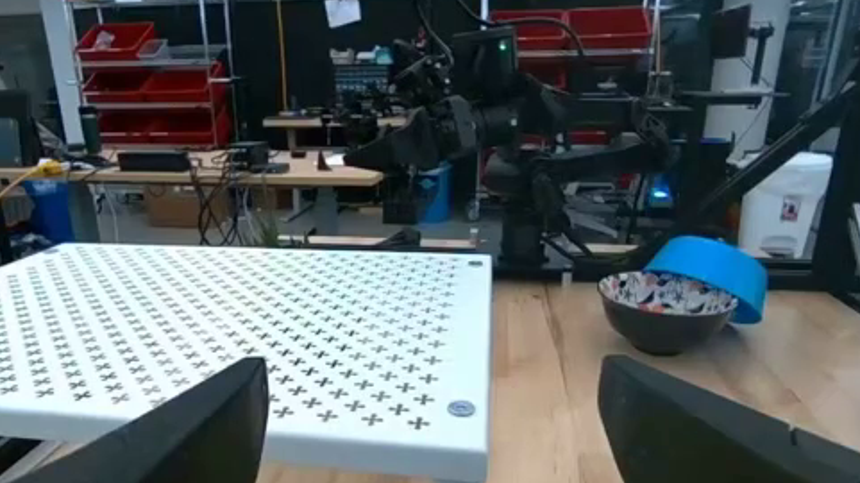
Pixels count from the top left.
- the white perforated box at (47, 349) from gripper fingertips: 21.9 cm.
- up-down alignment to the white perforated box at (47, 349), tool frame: 5.9 cm down.
